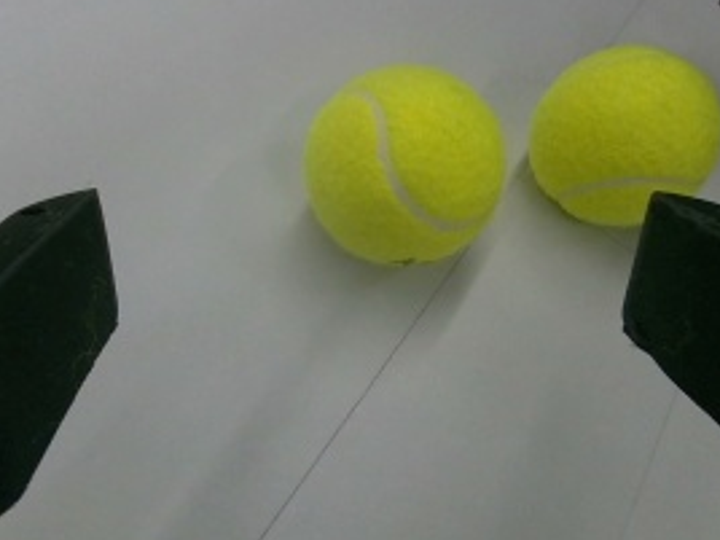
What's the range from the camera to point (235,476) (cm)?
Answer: 17.3
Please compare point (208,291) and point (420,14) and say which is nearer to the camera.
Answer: point (208,291)
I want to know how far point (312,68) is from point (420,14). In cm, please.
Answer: 7.2
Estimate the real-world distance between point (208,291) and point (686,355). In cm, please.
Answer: 15.3
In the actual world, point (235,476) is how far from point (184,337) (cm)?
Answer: 4.8
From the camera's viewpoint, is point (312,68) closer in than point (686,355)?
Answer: no
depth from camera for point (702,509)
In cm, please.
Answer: 19.9
